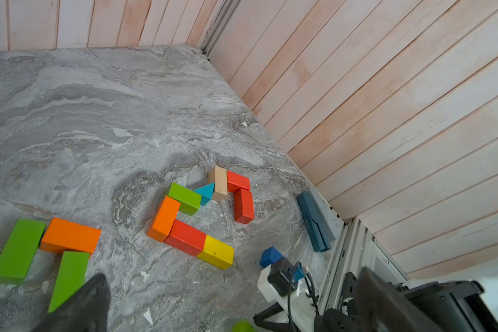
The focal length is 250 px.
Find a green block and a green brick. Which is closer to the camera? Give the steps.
Green block: at (10, 270), depth ≈ 26.5 cm
Green brick: at (185, 196), depth ≈ 43.7 cm
Comparison: 26.5 < 43.7
Answer: green block
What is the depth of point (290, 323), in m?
0.307
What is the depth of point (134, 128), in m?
0.492
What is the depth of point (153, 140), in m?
0.503
